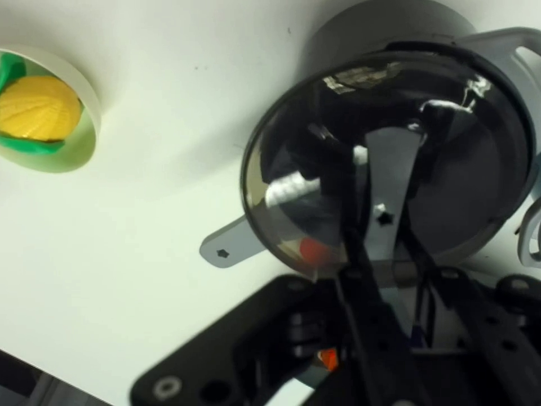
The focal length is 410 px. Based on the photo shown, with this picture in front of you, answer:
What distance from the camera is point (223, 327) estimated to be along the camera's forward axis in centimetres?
10.3

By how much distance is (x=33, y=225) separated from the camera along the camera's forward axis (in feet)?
1.249

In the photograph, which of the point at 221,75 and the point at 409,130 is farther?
the point at 221,75

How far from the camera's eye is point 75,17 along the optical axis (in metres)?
0.244

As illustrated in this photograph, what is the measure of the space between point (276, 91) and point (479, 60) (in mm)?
137

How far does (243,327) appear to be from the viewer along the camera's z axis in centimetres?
10.3

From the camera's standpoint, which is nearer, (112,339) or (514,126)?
(514,126)

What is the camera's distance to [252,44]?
0.239m

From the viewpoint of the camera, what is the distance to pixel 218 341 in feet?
0.322

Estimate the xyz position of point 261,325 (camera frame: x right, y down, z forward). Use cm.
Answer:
(-0.2, 3.0, 10.3)

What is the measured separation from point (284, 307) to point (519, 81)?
0.391 ft

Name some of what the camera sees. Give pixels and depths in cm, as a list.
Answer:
- lid (460, 197): 16.9 cm
- yellow toy (37, 106): 22.7 cm

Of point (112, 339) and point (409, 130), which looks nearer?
point (409, 130)

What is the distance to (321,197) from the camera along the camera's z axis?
172mm

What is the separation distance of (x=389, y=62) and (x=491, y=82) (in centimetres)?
3.7

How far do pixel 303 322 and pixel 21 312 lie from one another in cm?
48.0

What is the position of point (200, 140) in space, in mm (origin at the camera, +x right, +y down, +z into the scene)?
(-48, -44, 290)

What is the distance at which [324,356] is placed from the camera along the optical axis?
0.384m
